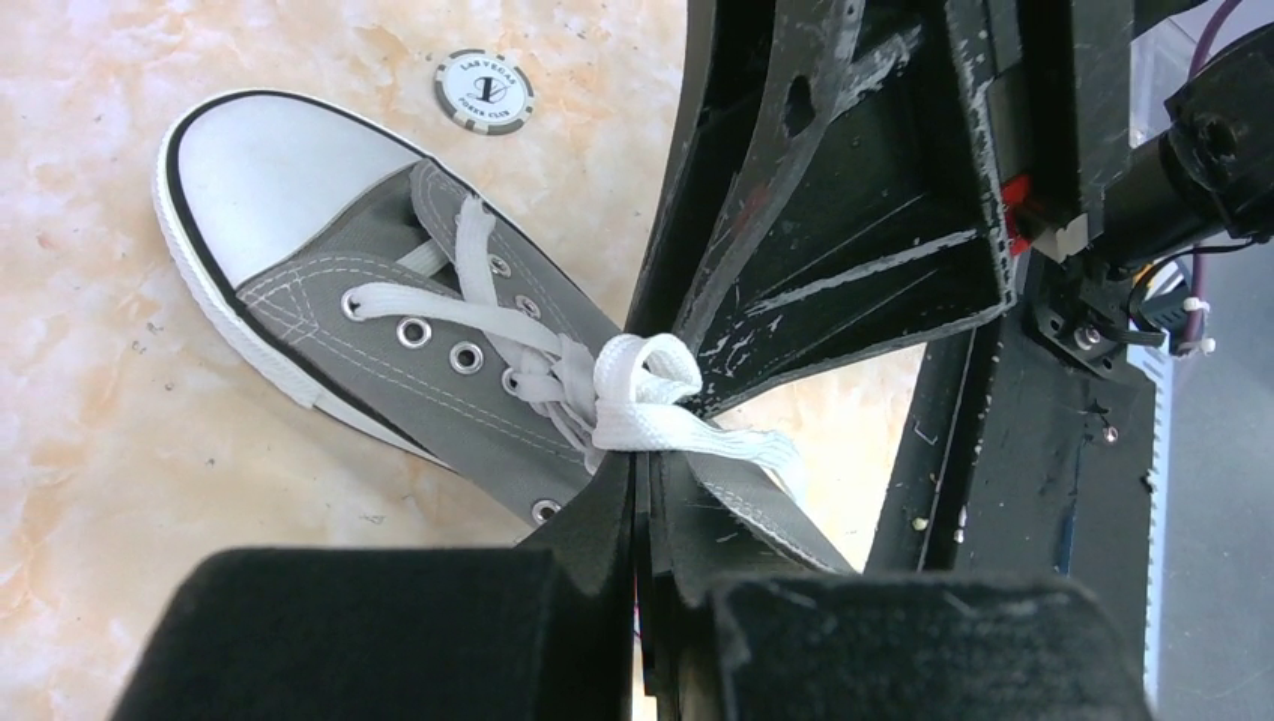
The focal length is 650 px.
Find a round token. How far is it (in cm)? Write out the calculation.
Pixel: (484, 90)
Endpoints: (434, 80), (533, 104)
Size in the image = √((533 - 434)² + (104 - 80)²) = 102 px
Real size ≈ 4.0 cm
Depth = focal length · real size / size in the image = 650 · 4.0 / 102 = 25.5 cm
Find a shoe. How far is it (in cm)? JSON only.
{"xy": [382, 293], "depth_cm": 17.0}
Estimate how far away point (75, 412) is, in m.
0.18
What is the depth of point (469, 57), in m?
0.27
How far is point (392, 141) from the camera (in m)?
0.21
